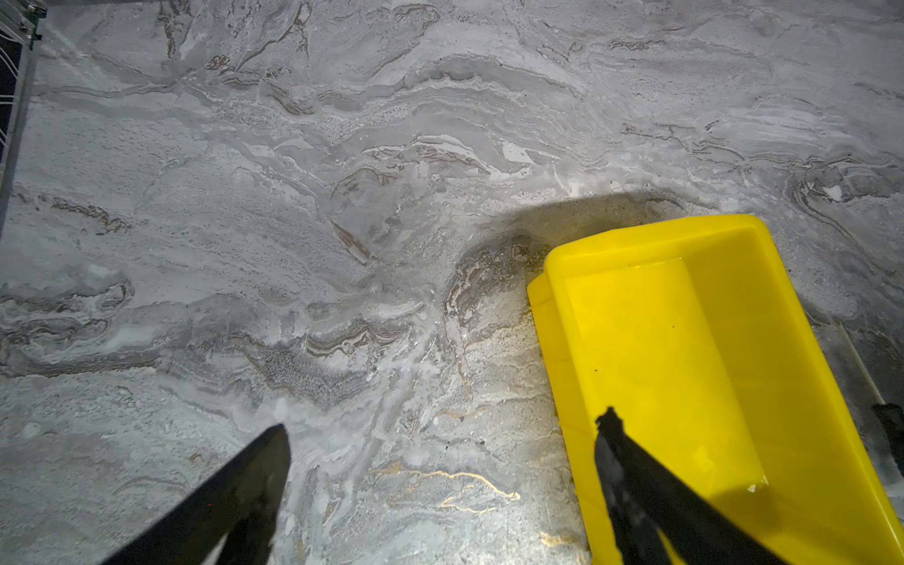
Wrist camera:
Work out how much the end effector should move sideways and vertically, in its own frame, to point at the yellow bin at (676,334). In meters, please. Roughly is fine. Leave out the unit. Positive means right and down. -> 0.21, 0.09
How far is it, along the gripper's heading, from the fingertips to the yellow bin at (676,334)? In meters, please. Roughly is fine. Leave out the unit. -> 0.17
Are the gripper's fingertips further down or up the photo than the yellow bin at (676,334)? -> down
